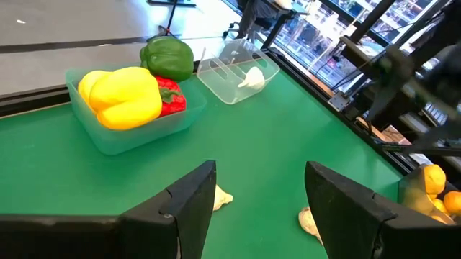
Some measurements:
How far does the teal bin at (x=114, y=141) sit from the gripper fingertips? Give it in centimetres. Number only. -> 26.9
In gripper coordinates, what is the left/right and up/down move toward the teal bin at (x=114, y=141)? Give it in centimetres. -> 17.3 to the left, 6.5 down
